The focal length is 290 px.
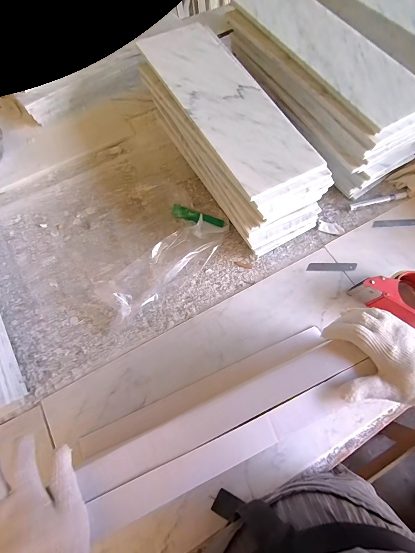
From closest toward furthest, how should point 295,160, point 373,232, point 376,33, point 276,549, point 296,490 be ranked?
point 276,549 → point 296,490 → point 295,160 → point 373,232 → point 376,33

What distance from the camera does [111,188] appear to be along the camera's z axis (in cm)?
67.5

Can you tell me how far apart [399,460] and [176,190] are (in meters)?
1.182

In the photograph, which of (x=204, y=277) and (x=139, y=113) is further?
(x=139, y=113)

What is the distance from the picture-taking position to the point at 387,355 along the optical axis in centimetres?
33.2

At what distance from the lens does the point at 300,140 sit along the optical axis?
50.4cm

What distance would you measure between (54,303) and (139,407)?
0.867 feet

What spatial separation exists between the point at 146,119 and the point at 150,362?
626 millimetres

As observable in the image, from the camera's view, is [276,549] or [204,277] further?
[204,277]

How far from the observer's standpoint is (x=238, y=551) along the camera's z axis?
32.2cm

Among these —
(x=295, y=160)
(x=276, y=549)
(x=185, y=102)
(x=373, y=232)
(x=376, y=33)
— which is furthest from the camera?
(x=376, y=33)

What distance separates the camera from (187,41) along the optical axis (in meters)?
0.606

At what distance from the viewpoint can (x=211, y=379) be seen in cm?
52.1

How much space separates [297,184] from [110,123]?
0.544 meters

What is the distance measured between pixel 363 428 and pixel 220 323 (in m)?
0.300

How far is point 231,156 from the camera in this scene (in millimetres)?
487

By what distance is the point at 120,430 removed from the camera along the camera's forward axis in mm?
475

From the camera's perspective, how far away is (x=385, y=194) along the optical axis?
66.6 cm

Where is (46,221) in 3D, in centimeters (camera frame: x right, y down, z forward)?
(-36.1, -12.2, 63.8)

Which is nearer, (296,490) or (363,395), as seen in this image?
(363,395)

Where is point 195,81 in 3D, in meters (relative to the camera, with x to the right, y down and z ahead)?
(-0.023, -0.387, 0.565)

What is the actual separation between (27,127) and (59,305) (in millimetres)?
502

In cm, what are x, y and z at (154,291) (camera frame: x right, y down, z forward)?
(-10.6, 2.9, 57.0)
